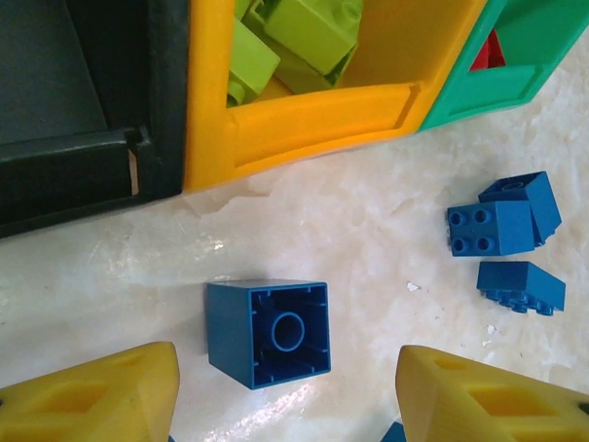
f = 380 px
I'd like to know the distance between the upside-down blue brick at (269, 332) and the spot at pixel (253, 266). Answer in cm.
4.7 cm
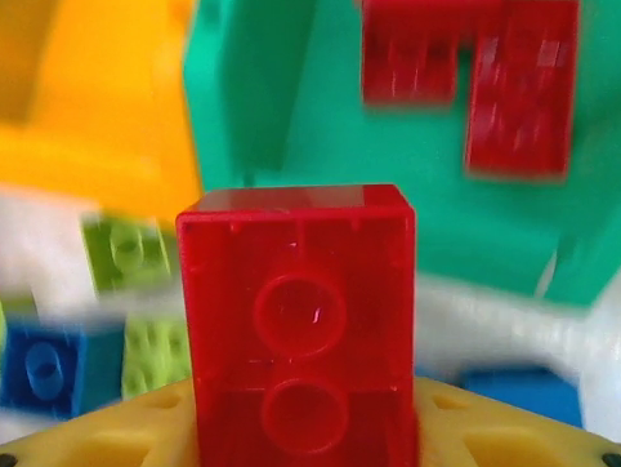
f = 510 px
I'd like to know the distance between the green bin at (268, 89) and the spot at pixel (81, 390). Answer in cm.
11.6 cm
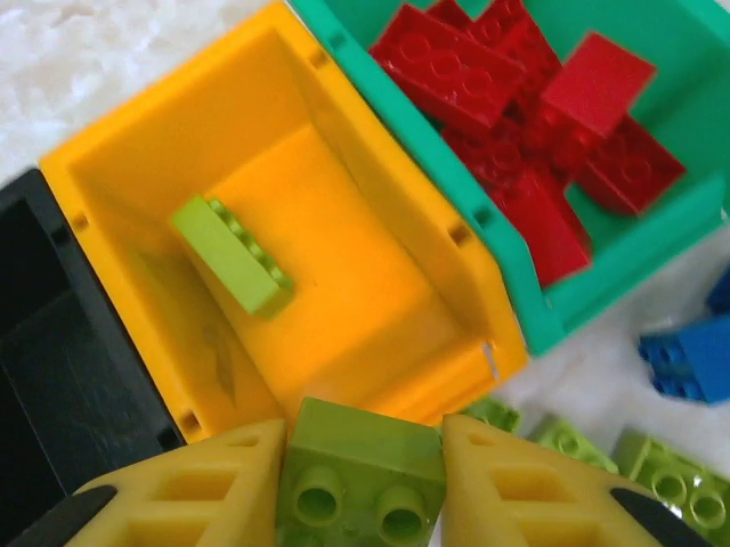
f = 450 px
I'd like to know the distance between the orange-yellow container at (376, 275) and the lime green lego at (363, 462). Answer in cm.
15.8 cm
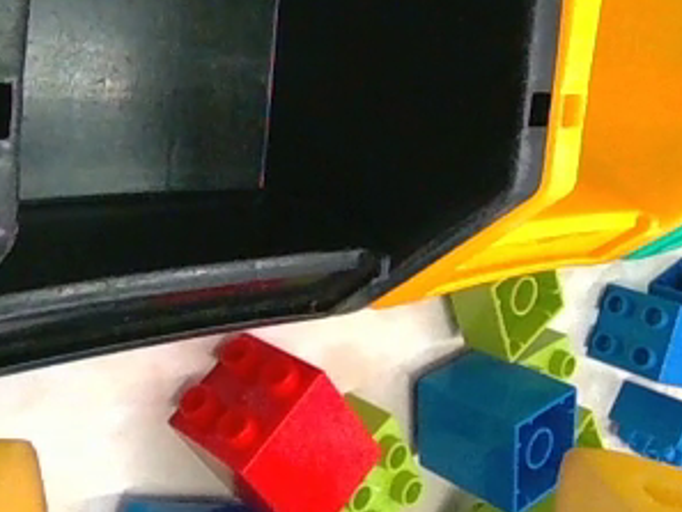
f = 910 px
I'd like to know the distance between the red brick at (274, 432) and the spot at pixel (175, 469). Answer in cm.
3.8 cm
